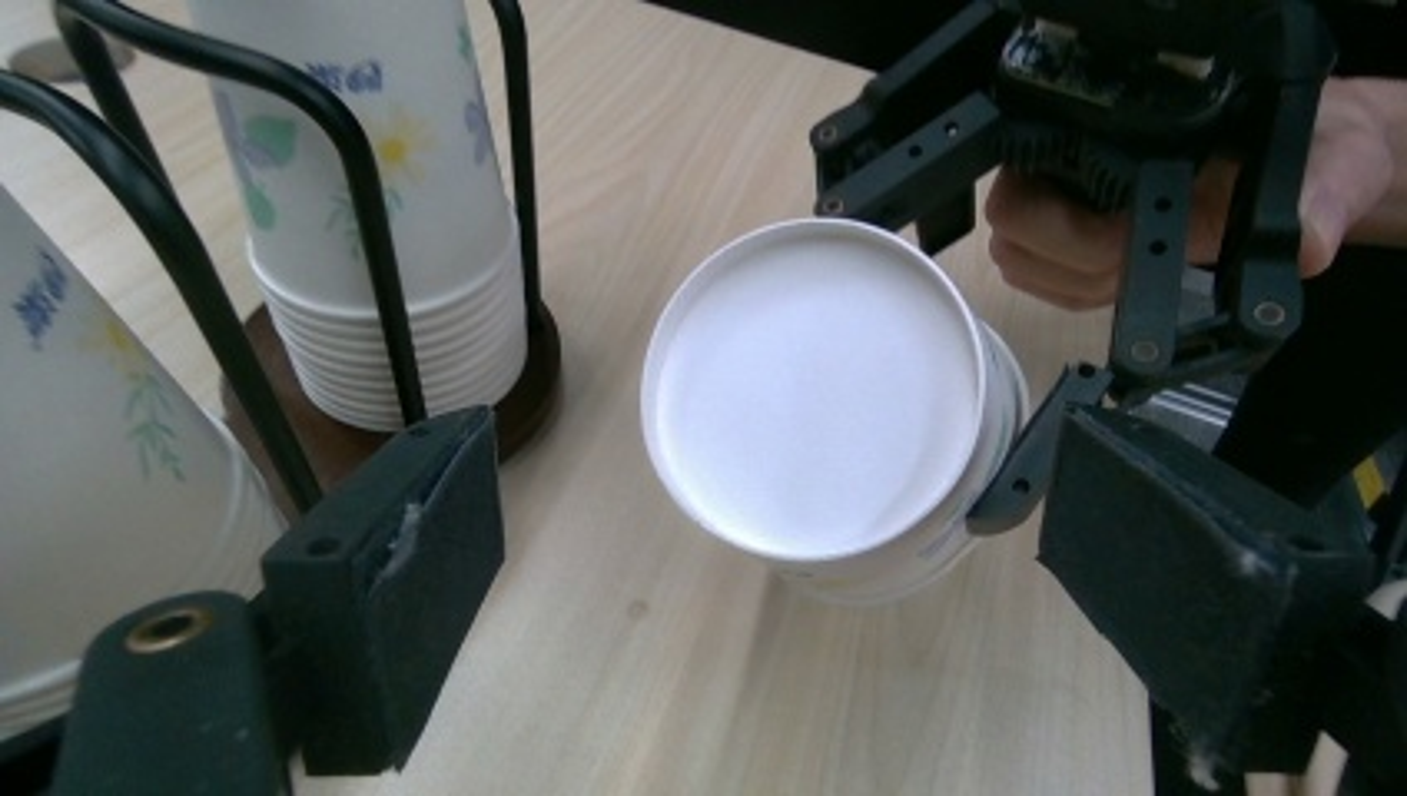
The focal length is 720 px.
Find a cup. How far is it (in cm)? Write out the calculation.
Location: (821, 416)
Edges: (746, 548), (919, 253)
Size in pixels = √((919 − 746)² + (548 − 253)²) = 342 px
Real size ≈ 5.3 cm
Distance from the camera = focal length × real size / size in pixels = 720 × 5.3 / 342 = 11.2 cm
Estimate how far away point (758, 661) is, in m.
0.204
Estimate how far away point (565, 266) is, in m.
0.301
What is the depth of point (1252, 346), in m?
0.136
